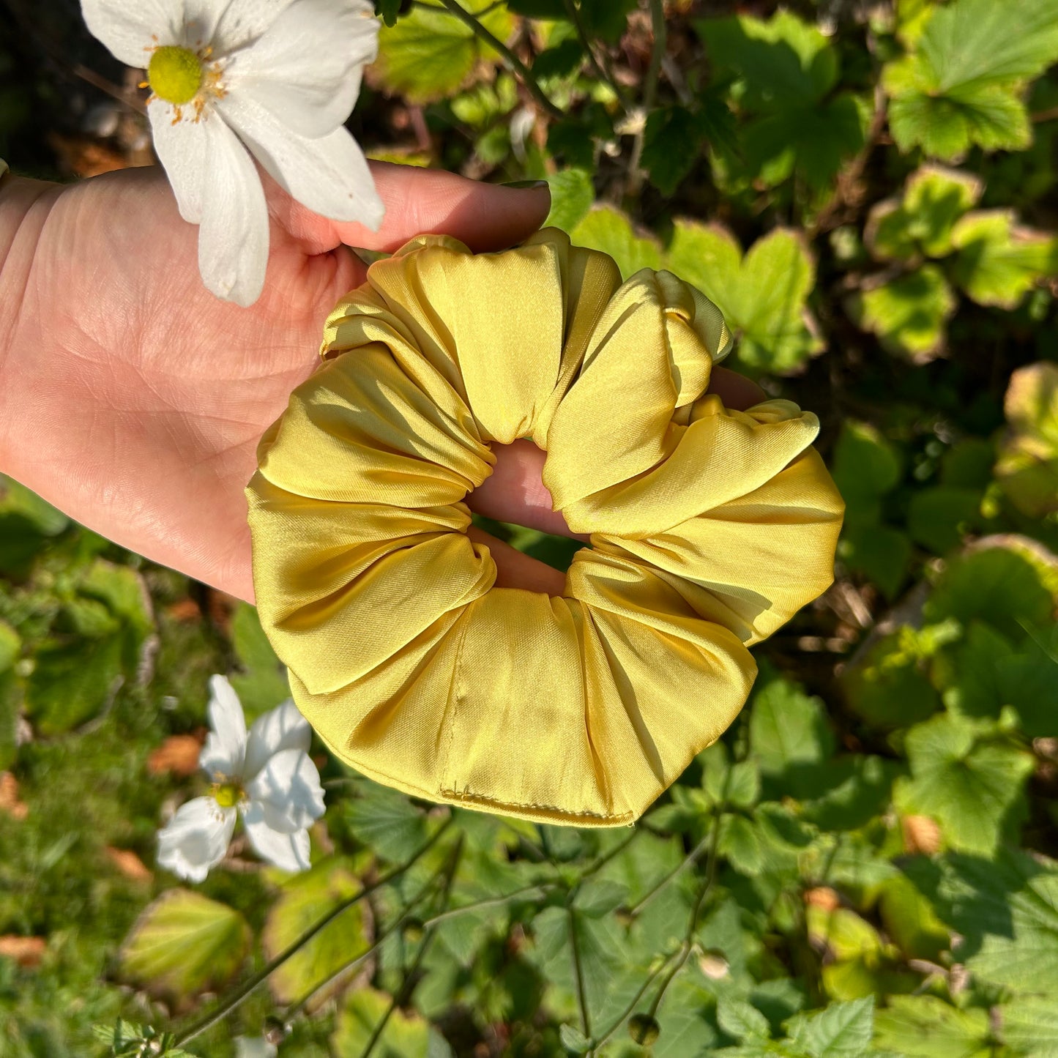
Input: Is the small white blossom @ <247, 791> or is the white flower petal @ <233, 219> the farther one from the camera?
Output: The small white blossom is more distant.
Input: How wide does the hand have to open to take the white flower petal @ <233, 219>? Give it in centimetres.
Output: Close to 1.4 cm.
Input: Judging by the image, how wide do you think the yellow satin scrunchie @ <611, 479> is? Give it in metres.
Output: 0.129 m
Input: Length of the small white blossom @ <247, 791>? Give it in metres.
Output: Around 0.058 m, longest side.
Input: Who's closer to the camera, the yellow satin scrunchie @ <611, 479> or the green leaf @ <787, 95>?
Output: Pretty sure it's the yellow satin scrunchie.
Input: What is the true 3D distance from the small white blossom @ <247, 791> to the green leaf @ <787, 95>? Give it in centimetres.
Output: Roughly 26.1 cm in a straight line.
